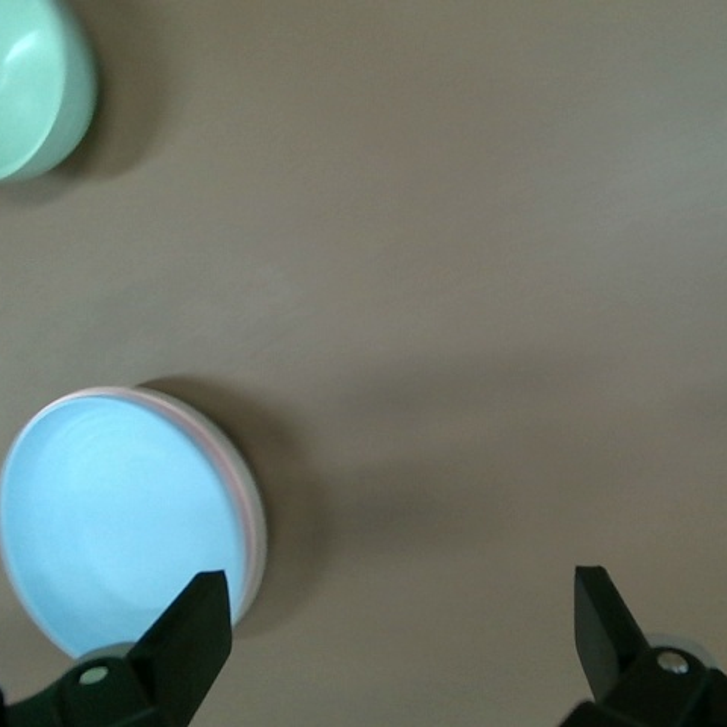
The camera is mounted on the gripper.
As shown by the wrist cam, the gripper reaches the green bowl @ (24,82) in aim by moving up.
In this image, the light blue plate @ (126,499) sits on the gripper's left.
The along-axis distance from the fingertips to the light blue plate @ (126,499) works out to 229 mm.
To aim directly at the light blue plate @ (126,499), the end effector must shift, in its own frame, down.
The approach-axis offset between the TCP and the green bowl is 260 mm.
